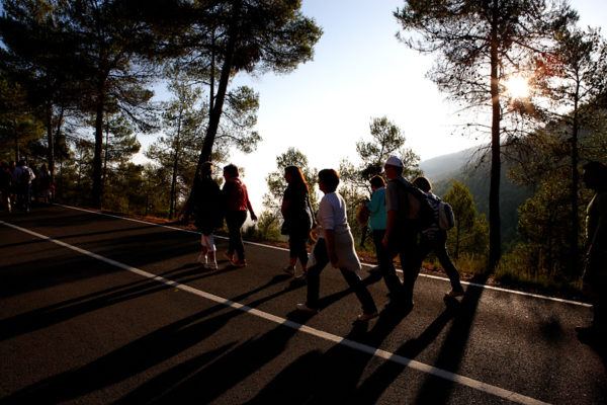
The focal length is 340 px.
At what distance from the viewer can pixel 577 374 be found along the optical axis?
10.8ft

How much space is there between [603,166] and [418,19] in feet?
32.3

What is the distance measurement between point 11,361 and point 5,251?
5.91m

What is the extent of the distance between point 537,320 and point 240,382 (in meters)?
4.13

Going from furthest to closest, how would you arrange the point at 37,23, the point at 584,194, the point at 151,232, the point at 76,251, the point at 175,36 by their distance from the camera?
the point at 584,194 → the point at 37,23 → the point at 175,36 → the point at 151,232 → the point at 76,251

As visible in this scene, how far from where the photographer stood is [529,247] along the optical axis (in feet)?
111

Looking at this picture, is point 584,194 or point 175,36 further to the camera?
point 584,194

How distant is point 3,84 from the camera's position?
22.4 meters

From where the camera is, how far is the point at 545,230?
2978cm

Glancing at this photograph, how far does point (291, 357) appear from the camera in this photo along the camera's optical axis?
3.47 m

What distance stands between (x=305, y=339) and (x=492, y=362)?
6.52 feet

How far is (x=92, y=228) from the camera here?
11008 mm

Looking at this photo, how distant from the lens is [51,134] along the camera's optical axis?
23.9m

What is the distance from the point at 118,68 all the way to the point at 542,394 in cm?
2098

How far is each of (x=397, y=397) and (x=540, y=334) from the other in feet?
8.27

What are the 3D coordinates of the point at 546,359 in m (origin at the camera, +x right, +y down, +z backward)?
(2.58, 1.67, -3.56)

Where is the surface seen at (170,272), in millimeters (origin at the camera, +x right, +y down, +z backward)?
(-2554, 1350, -6453)

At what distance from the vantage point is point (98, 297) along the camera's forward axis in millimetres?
5047

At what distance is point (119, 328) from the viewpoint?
4.02 meters

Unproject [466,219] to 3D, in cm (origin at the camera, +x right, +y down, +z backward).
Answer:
(2013, 206, -4141)

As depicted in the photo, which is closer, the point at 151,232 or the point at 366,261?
the point at 366,261

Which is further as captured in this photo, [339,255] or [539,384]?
[339,255]

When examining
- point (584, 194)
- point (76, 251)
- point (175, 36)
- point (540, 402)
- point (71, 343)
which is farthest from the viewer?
point (584, 194)
